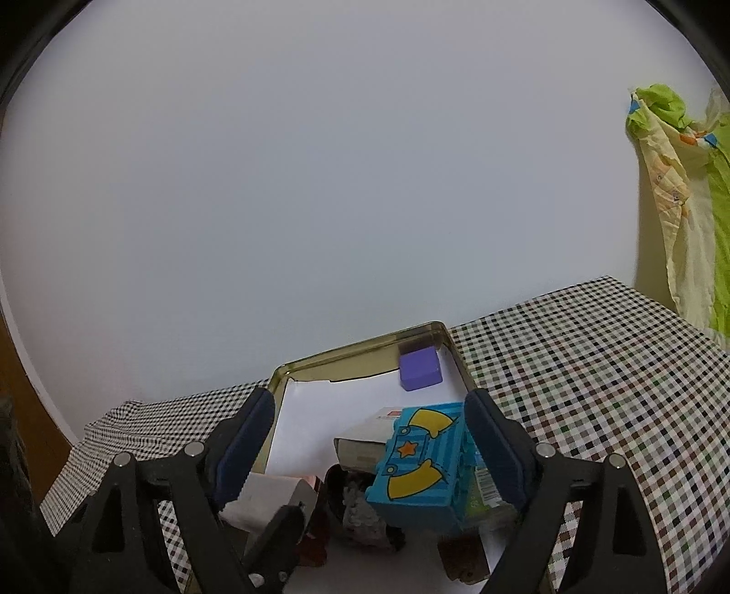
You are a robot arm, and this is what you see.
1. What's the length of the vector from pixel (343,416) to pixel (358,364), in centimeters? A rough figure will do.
Around 7 cm
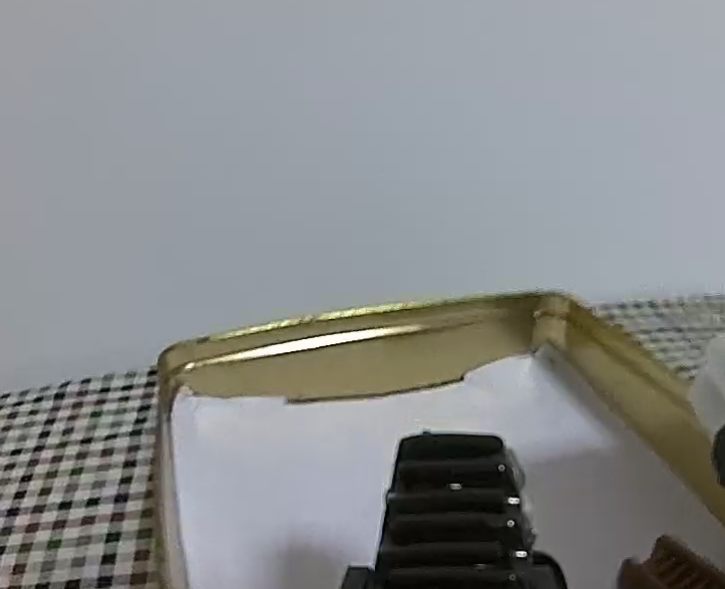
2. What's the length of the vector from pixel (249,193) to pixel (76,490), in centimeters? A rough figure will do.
Around 19 cm
